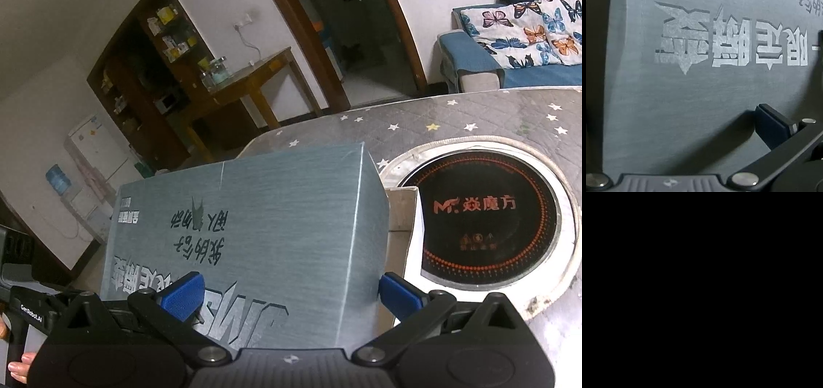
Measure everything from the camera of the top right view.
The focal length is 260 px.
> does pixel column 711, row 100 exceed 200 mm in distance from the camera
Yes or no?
No
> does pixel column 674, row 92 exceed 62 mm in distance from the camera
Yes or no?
Yes
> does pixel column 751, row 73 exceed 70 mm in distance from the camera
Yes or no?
Yes
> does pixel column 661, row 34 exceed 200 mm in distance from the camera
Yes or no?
No
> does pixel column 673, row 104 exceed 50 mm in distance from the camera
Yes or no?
Yes
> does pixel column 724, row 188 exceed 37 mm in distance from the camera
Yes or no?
Yes
